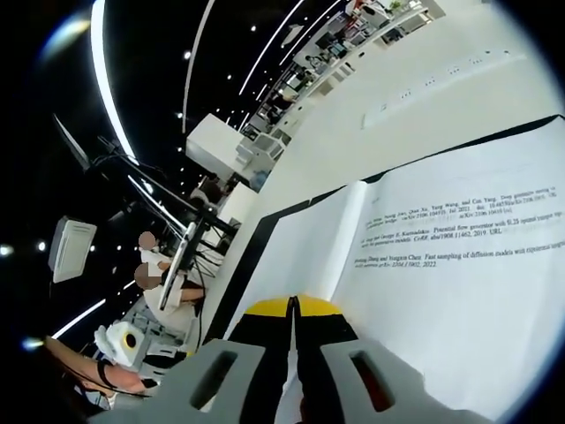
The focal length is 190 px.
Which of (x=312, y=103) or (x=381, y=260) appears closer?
(x=381, y=260)

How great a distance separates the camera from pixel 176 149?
12.666 feet

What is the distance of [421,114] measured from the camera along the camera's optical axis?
133mm

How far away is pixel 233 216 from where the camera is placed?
73.16 inches

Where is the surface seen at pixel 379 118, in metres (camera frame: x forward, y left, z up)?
(0.205, -0.120, 0.130)

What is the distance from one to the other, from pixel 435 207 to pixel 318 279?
0.09 m

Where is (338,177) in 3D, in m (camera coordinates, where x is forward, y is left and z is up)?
(0.214, -0.058, 0.045)

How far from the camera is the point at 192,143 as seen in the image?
385.2 centimetres

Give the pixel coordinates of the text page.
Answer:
[458, 266]

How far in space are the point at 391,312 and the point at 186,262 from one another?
0.55 m

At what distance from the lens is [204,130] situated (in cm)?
399.7

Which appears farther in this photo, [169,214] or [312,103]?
[312,103]

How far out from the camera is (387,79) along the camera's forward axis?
0.830ft

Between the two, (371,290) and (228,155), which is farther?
(228,155)

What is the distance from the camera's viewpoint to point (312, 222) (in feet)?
0.63

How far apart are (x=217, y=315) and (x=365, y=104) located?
47.1 cm

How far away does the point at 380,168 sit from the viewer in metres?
0.15

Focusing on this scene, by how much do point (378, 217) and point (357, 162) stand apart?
106mm
